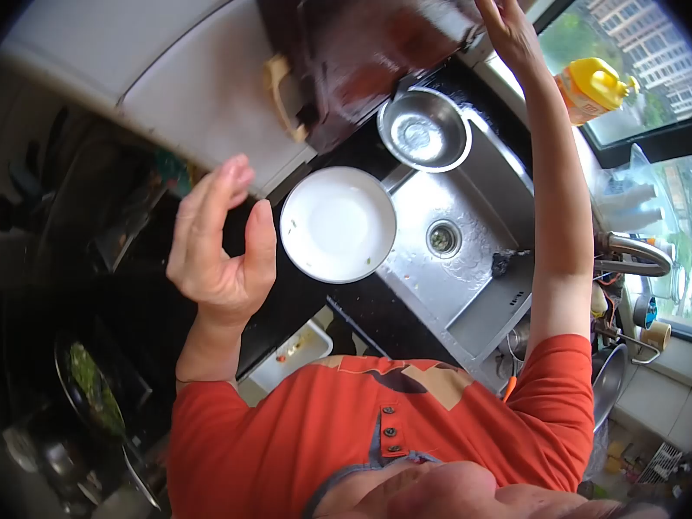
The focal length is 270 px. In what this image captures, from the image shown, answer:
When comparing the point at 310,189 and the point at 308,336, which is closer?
the point at 310,189

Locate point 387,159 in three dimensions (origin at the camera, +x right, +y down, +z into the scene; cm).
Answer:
(8.3, -20.3, 50.8)

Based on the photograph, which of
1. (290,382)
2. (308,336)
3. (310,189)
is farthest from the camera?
(308,336)

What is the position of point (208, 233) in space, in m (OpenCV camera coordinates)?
(-0.077, -0.015, 0.136)

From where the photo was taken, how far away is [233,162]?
138 millimetres

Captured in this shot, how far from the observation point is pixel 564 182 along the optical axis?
0.624ft

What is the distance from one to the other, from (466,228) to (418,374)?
0.524 meters

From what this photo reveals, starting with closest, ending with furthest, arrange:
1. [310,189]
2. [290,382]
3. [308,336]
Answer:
1. [290,382]
2. [310,189]
3. [308,336]

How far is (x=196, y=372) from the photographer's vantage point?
0.908ft

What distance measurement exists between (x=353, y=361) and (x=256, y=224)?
0.262m

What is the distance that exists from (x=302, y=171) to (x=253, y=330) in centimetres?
32.5

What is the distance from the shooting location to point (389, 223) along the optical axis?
0.458 meters

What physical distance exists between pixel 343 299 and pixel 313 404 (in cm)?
25.2

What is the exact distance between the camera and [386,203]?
0.455 metres

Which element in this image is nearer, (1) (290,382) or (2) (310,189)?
(1) (290,382)

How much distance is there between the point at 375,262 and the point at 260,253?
32.2cm

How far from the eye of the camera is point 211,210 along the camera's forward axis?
0.441 ft

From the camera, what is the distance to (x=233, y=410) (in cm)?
25.0

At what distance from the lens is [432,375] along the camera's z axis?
305 mm

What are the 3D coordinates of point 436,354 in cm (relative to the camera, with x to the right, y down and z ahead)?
(18.9, 19.7, 50.6)

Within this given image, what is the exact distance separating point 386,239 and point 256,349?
34.7cm

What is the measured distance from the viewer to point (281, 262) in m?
0.493
